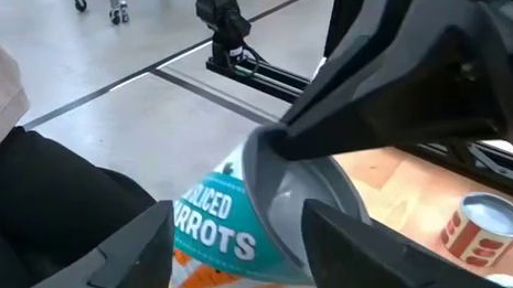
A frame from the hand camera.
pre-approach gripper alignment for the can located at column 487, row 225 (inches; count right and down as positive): 11, 6
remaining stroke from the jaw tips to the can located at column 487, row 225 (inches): 9
